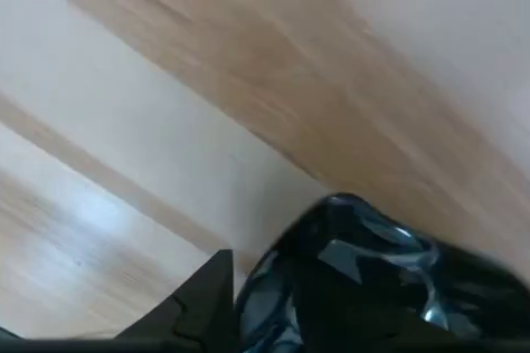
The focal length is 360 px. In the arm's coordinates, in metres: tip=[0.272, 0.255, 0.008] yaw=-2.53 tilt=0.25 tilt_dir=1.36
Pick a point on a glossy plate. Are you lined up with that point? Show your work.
Glossy plate: at (379, 284)
Spot straight below the gripper: (265, 265)
Offset right in the picture ≈ 0.033 m
Offset up in the picture ≈ 0.000 m
Picture right, in the arm's axes = (cos(yaw), sin(yaw)) = (cos(-2.53), sin(-2.53)) = (-0.819, -0.574)
Picture up, in the arm's axes = (-sin(yaw), cos(yaw)) = (0.574, -0.819)
Move = offset right * picture right + offset up * picture up = 0.033 * (-0.819, -0.574) + 0.000 * (0.574, -0.819) = (-0.027, -0.019) m
Goal = tip + move = (0.272, 0.255) + (-0.027, -0.019) = (0.245, 0.236) m
Length of the move = sqrt((-0.027)^2 + (-0.019)^2) = 0.033 m
Lined up (within 0.02 m)? 0.033 >= 0.02, so no
